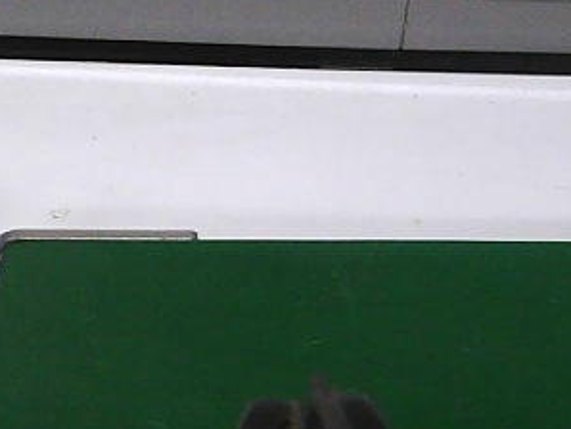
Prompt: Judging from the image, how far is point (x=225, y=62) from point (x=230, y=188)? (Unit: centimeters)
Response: 10.1 centimeters.

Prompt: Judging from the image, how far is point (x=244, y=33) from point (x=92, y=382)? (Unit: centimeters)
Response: 27.1 centimeters.

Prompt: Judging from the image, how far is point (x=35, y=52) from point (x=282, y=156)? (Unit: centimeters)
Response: 16.1 centimeters.

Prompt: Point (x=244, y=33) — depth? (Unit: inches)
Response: 21.3 inches.

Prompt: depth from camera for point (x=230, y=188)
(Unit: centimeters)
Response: 48.6 centimeters.

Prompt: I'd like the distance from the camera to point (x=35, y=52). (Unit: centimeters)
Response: 54.8 centimeters.

